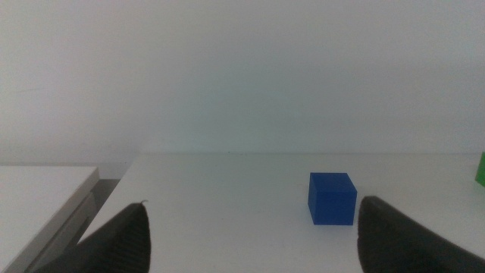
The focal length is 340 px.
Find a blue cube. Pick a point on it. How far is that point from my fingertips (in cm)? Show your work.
Where the fingertips would meet: at (253, 226), depth ≈ 11.9 cm
Blue cube: at (332, 192), depth ≈ 43.1 cm
Ahead = object depth − fingertip depth = 43.1 − 11.9 = 31.2 cm
Right of the fingertips ≈ 10.9 cm
Down from the fingertips ≈ 3.9 cm
Distance = √(ahead² + right² + down²) = √(31.2² + 10.9² + 3.9²) = 33.3 cm
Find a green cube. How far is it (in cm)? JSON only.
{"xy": [480, 173], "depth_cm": 54.5}
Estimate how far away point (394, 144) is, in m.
0.649
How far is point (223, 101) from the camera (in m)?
0.616
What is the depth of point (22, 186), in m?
0.539
